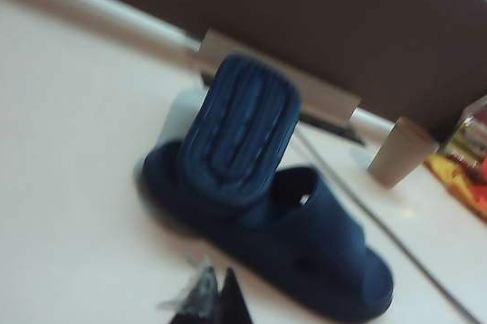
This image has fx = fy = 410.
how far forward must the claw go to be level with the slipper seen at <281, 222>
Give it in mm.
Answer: around 217 mm
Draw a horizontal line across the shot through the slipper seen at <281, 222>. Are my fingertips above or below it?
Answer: below
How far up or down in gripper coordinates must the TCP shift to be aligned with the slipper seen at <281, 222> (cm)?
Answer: 18 cm down
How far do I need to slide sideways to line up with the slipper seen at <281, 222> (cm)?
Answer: 3 cm right
